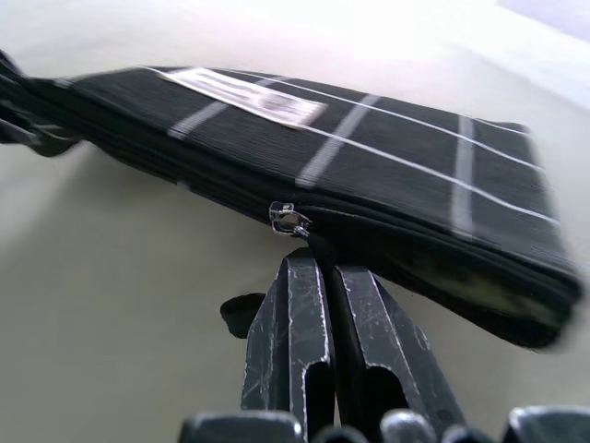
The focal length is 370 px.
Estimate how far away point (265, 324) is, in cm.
6.7
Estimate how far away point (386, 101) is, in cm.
15.5
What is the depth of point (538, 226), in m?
0.097
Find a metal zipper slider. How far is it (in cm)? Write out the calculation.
Position in the image: (288, 221)
Endpoints: (270, 218), (310, 220)
Apparent span = √((310 − 270)² + (220 − 218)²) = 40 px
Physical span ≈ 1.1 cm
Depth = focal length × physical span / apparent span = 370 × 1.1 / 40 = 10.2 cm
